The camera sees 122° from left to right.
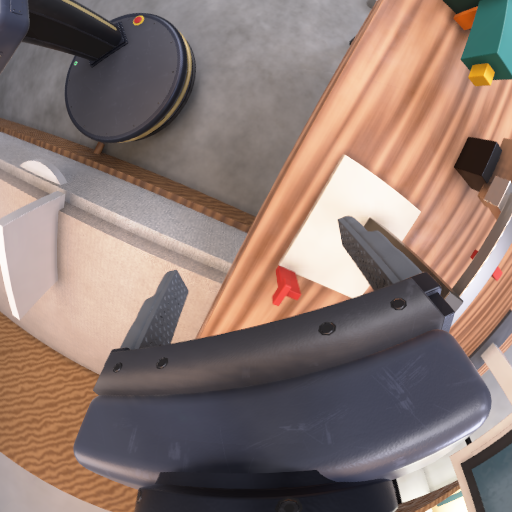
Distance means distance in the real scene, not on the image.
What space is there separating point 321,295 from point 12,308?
923 millimetres

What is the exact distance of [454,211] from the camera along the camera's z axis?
376 mm

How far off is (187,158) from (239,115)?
0.317 metres

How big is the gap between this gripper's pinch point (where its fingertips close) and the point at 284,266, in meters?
0.269

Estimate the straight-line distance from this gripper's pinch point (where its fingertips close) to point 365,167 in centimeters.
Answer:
30.0

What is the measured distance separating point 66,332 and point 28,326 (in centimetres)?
36.8

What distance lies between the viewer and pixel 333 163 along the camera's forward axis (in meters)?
0.347

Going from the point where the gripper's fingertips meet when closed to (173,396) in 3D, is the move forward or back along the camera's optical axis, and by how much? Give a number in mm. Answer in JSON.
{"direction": "back", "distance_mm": 102}

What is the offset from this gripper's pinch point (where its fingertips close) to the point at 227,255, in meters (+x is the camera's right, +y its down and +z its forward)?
(-0.096, -0.003, 0.640)

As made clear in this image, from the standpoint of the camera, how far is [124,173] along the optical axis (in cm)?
90.0

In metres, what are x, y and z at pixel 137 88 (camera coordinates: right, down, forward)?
(-0.444, -0.628, 0.672)

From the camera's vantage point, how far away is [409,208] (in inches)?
14.41

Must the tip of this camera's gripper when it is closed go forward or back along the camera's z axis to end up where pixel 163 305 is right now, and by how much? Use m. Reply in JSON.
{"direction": "back", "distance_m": 0.027}

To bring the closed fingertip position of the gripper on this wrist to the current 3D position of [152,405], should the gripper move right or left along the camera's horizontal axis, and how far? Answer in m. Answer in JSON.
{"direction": "left", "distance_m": 0.029}

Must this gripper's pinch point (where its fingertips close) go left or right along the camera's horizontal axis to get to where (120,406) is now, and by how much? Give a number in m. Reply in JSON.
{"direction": "left", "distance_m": 0.041}

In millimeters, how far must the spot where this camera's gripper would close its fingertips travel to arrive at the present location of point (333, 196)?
257

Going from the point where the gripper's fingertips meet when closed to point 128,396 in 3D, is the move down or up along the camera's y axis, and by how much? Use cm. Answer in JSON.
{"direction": "down", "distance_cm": 4.2}

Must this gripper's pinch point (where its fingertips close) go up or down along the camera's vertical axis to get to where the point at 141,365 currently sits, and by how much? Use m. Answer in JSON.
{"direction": "down", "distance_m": 0.035}

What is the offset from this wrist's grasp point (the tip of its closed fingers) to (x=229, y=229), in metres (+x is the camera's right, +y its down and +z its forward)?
(-0.111, -0.110, 0.828)

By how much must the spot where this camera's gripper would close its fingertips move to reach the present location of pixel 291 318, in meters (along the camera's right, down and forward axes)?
(0.009, 0.017, -0.089)
